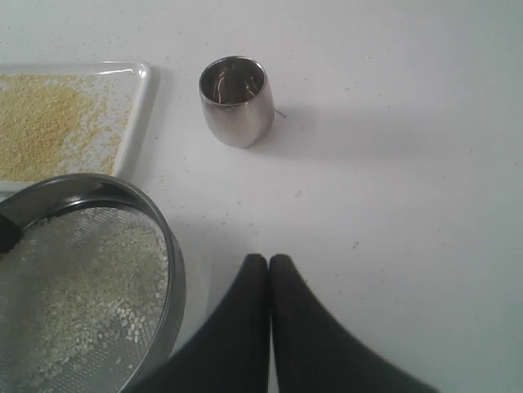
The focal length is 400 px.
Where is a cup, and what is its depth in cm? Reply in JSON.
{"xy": [234, 89], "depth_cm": 44.1}
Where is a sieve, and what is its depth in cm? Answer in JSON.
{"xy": [93, 274], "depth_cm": 32.7}
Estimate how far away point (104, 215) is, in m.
0.34
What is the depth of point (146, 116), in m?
0.48
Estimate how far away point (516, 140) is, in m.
0.43
